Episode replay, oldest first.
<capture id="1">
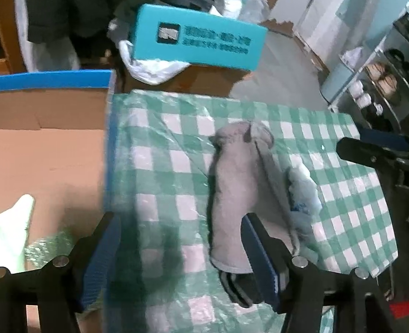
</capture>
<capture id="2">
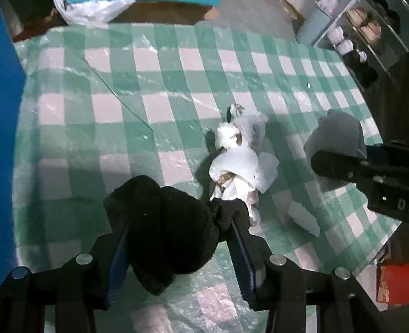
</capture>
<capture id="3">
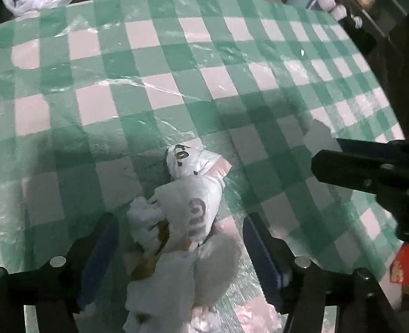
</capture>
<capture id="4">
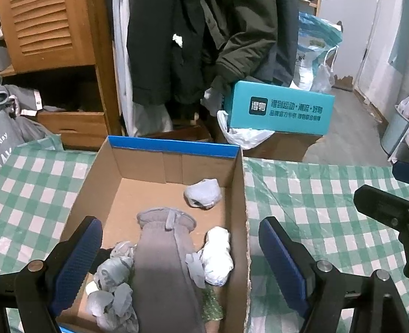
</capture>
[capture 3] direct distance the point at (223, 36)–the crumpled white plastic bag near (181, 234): 0.214 metres
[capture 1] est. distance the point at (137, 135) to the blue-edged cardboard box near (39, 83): 0.154 metres
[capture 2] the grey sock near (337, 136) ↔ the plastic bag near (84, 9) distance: 0.453 metres
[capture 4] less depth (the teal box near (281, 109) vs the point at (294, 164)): the point at (294, 164)
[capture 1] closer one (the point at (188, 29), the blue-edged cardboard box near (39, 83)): the blue-edged cardboard box near (39, 83)
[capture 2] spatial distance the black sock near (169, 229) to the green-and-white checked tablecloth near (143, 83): 0.191 metres
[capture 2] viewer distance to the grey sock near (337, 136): 0.148 metres
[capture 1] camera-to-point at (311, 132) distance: 0.461 metres
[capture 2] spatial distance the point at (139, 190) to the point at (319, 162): 0.132 metres
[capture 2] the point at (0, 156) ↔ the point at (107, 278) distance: 0.142 metres
